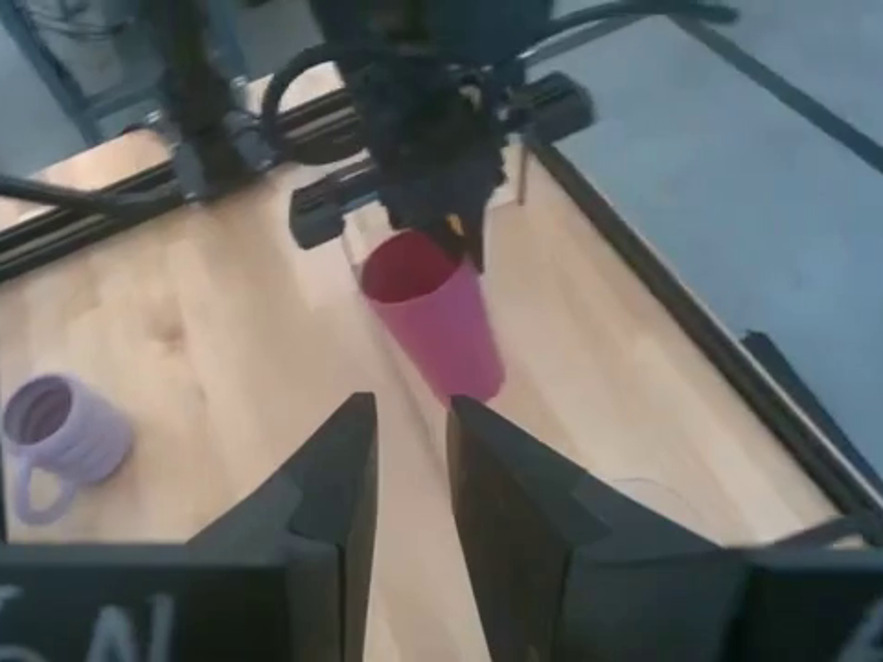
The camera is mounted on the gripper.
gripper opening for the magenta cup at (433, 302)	6.4 cm.
